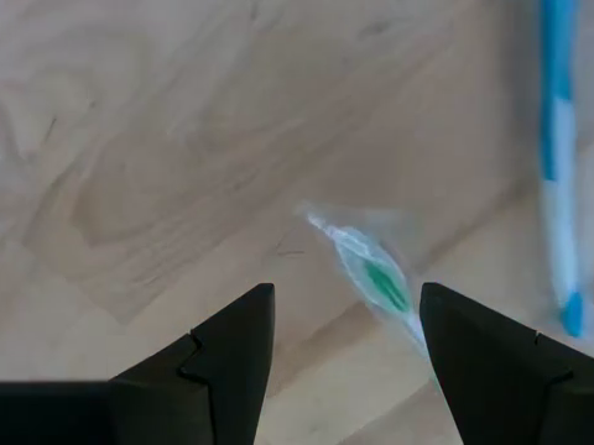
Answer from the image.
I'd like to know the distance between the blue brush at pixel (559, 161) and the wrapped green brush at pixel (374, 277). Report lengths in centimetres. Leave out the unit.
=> 6.4
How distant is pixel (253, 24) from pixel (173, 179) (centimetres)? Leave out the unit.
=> 4.9
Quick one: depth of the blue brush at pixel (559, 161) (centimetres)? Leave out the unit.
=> 11.2
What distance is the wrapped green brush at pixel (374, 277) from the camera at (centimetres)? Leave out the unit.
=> 13.1
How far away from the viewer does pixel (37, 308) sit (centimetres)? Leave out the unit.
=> 14.0
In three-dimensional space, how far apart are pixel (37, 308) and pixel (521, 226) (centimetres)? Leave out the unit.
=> 16.3
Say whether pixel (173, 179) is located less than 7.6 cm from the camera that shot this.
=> no
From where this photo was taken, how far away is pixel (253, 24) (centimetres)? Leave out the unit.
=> 10.4
